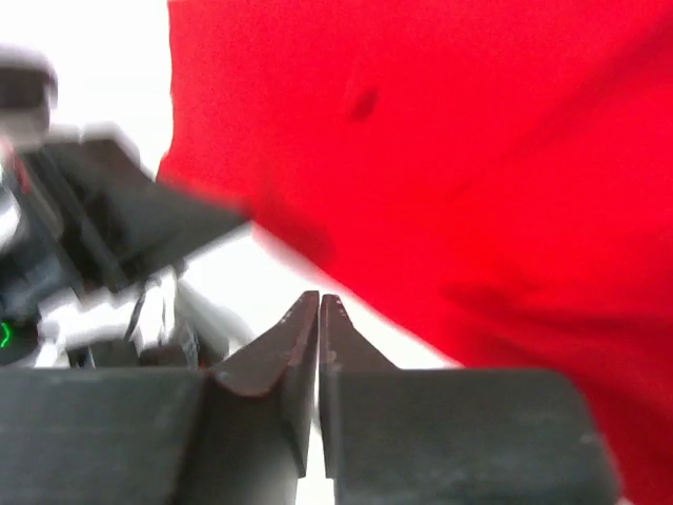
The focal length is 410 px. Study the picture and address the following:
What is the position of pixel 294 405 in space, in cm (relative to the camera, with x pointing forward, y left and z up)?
(8.7, 0.9, -3.1)

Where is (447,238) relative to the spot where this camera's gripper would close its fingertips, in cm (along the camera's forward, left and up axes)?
(5.8, -6.2, 2.7)

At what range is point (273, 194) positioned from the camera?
33.3 cm

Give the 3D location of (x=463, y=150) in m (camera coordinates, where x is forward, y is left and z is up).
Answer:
(0.192, -0.059, 0.051)

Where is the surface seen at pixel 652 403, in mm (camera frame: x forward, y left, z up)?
(145, -112, -51)

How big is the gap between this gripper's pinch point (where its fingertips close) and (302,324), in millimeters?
39

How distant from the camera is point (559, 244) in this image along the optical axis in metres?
0.163

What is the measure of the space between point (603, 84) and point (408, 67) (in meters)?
0.095

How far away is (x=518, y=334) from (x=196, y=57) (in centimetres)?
40.6

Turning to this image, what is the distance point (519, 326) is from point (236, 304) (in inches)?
12.40

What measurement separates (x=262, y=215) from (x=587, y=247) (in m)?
0.260

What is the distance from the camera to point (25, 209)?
23.8cm

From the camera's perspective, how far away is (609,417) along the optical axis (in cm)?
15.7

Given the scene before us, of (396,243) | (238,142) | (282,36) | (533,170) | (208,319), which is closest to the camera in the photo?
(533,170)

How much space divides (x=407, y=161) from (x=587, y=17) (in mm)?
97

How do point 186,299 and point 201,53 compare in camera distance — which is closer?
point 201,53

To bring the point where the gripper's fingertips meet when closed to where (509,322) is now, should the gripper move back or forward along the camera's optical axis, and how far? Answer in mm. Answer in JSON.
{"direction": "forward", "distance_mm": 36}

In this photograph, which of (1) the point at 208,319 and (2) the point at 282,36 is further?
(1) the point at 208,319

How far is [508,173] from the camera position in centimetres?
17.7

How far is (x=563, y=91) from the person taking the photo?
0.504 ft

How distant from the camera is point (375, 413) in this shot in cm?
3.2

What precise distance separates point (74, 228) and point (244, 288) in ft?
0.611

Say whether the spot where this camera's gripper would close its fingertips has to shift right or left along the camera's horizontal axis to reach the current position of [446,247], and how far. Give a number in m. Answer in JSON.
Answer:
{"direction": "right", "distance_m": 0.062}

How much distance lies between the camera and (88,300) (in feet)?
0.807

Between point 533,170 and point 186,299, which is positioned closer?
point 533,170

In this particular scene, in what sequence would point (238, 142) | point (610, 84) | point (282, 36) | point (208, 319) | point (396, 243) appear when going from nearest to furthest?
1. point (610, 84)
2. point (396, 243)
3. point (282, 36)
4. point (238, 142)
5. point (208, 319)

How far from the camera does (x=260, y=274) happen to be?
0.378 m
